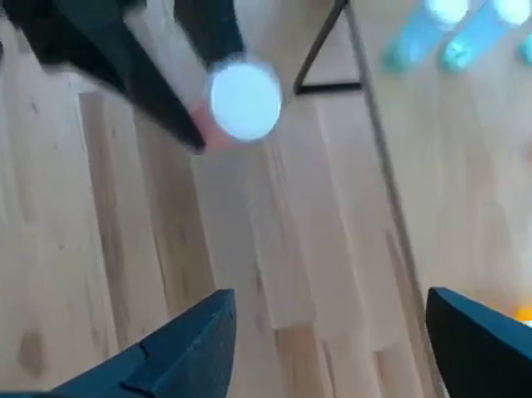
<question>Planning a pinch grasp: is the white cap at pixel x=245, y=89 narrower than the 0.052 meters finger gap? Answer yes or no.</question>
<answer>yes</answer>
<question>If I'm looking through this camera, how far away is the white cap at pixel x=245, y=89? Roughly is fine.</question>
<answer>Depth: 0.14 meters.</answer>
